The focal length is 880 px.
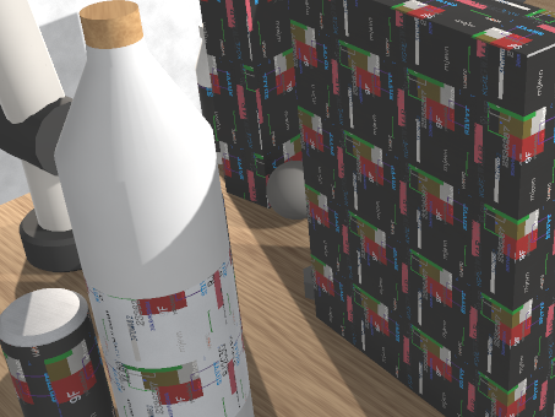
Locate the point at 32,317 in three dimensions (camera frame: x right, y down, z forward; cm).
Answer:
(-14.4, 6.4, 54.6)

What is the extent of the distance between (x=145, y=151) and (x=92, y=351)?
0.497 feet

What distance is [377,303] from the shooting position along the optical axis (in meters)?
0.64

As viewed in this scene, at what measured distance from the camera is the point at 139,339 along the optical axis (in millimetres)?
532

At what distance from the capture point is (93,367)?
1.845ft

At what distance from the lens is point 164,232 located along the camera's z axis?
494 mm

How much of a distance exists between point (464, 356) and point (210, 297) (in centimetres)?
17.2

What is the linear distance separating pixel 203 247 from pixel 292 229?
0.33 meters

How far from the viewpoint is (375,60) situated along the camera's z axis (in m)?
0.53

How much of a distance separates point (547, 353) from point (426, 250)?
0.339 feet

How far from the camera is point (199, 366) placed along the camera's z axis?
1.800 feet

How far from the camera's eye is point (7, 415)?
2.204ft

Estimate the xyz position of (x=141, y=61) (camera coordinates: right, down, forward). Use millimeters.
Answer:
(-71, -78, 475)

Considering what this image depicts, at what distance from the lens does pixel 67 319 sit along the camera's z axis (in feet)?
1.77

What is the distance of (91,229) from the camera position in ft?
1.64

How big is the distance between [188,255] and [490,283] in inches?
7.05

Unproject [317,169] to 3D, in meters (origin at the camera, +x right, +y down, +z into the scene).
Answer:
(0.029, -0.028, 0.636)
